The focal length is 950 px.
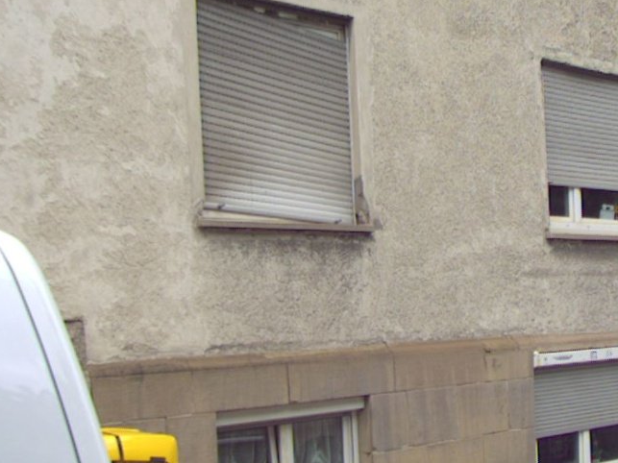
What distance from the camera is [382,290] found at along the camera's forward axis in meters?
7.95

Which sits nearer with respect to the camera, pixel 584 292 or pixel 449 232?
pixel 449 232

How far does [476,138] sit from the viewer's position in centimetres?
874

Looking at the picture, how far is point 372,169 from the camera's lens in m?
8.02

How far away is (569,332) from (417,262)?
6.66 ft

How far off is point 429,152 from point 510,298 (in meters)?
1.58

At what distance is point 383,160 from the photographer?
8071 millimetres

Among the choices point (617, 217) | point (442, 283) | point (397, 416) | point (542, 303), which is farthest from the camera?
point (617, 217)

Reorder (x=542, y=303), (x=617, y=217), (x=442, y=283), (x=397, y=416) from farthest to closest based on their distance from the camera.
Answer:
(x=617, y=217)
(x=542, y=303)
(x=442, y=283)
(x=397, y=416)

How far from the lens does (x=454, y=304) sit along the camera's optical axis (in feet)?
27.6

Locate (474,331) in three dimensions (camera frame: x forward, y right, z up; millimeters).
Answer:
(8526, 1527, -870)

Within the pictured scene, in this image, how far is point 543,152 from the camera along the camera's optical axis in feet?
30.6

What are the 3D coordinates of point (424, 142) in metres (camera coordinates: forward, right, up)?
(8.35, 1.04, 0.73)

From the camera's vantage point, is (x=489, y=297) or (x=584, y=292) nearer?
(x=489, y=297)

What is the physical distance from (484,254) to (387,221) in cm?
118

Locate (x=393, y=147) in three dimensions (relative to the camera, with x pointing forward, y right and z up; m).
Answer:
(8.16, 0.75, 0.67)

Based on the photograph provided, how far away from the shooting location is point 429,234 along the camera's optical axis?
8.30 meters

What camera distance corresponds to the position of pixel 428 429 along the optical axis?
7974mm

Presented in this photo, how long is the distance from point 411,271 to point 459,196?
88 cm

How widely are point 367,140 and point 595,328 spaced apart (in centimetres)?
331

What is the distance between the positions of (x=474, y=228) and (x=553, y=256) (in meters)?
1.11

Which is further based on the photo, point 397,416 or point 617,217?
point 617,217

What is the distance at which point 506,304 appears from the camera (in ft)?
28.9
